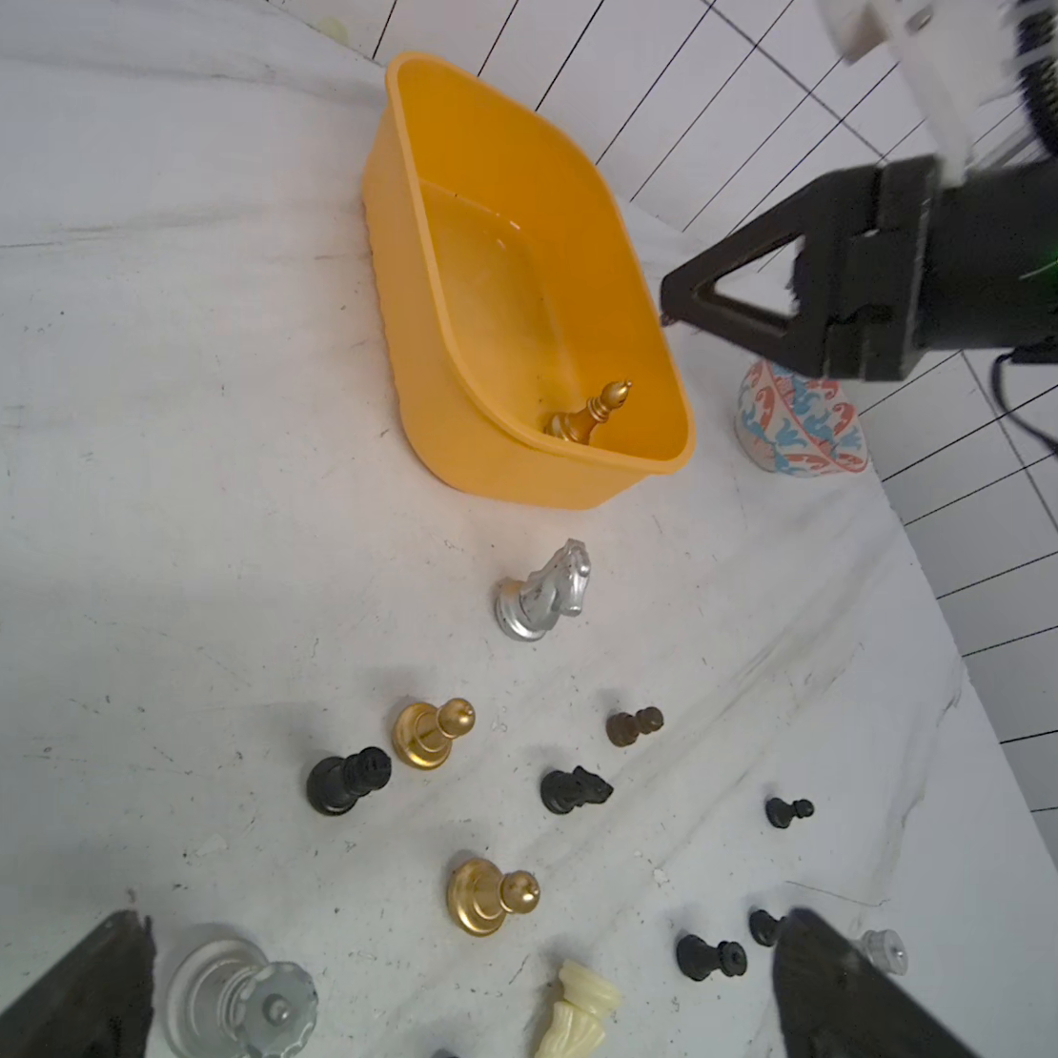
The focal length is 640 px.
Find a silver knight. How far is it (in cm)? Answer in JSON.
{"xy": [543, 589], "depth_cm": 29.3}
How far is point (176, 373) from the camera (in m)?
0.266
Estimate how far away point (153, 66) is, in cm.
32.4
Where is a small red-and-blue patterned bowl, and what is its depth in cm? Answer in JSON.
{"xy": [797, 427], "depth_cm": 45.5}
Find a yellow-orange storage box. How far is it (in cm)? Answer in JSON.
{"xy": [491, 466], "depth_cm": 29.9}
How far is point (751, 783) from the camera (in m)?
0.363
